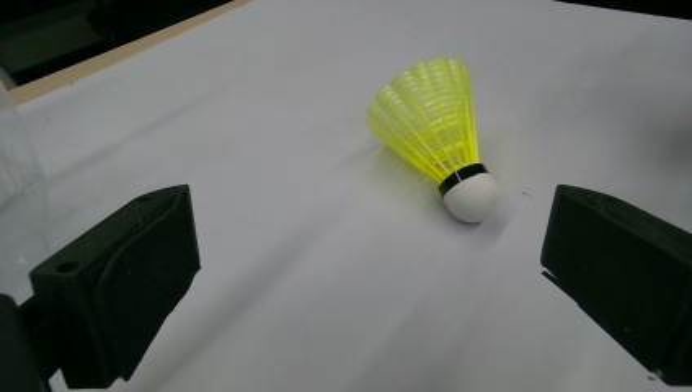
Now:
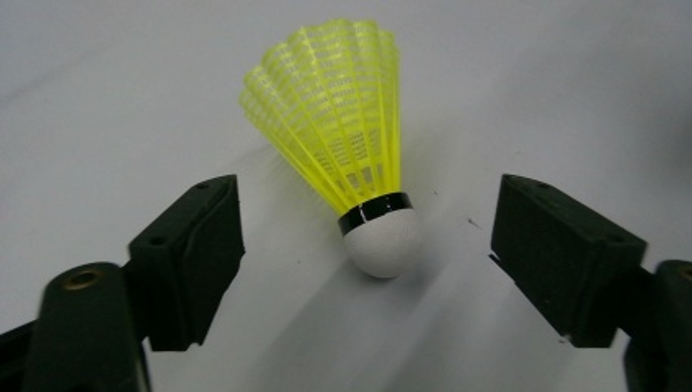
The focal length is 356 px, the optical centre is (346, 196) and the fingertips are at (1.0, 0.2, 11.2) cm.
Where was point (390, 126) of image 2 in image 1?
[472, 123]
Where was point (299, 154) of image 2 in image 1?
[413, 141]
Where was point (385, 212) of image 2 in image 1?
[473, 174]
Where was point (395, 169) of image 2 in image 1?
[476, 149]
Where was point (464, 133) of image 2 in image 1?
[511, 140]
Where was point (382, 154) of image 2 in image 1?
[468, 140]
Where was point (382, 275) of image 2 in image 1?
[471, 220]
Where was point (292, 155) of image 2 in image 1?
[407, 144]
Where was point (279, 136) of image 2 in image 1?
[399, 131]
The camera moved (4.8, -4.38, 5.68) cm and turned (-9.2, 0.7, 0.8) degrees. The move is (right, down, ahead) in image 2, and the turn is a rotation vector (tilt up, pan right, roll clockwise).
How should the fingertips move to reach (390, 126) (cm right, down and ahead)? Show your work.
Same point in image 1: (472, 123)
Lens distortion: small
Corrected for the turn = (472, 123) rotated by (9.2, -0.7, -0.8) degrees = (472, 59)
Disparity in x = 472 − 390 = 82 px
Pixels from centre = 472 − 346 = 126 px
Depth = (focal length × move right − pixels from centre × move ahead) ÷ disparity = (356 × 4.8 − 126 × 5.68) ÷ 82 = (1708.8 − 715.68) ÷ 82 = 993.12 ÷ 82 = 12.1 cm
Right of the camera = (x − centre x) × depth ÷ focal length = (390 − 346) × 12.1 ÷ 356 = 1.5 cm
Down from the camera = (y − centre y) × depth ÷ focal length = (126 − 196) × 12.1 ÷ 356 = -2.4 cm
From the fingertips = (right, down, depth) − fingertips = (1.5, -2.4, 12.1) − (1.0, 0.2, 11.2) = (0.5, -2.6, 0.9) cm
Would closing now pinch that exact spot? no
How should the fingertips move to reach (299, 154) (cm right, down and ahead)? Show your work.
Same point in image 1: (413, 141)
Lens distortion: small
Corrected for the turn = (413, 141) rotated by (9.2, -0.7, -0.8) degrees = (410, 80)
Disparity in x = 410 − 299 = 111 px
Pixels from centre = 410 − 346 = 64 px
Depth = (focal length × move right − pixels from centre × move ahead) ÷ disparity = (356 × 4.8 − 64 × 5.68) ÷ 111 = (1708.8 − 363.52) ÷ 111 = 1345.28 ÷ 111 = 12.1 cm
Right of the camera = (x − centre x) × depth ÷ focal length = (299 − 346) × 12.1 ÷ 356 = -1.6 cm
Down from the camera = (y − centre y) × depth ÷ focal length = (154 − 196) × 12.1 ÷ 356 = -1.4 cm
From the fingertips = (right, down, depth) − fingertips = (-1.6, -1.4, 12.1) − (1.0, 0.2, 11.2) = (-2.6, -1.6, 0.9) cm
Would closing now pinch that exact spot? maybe
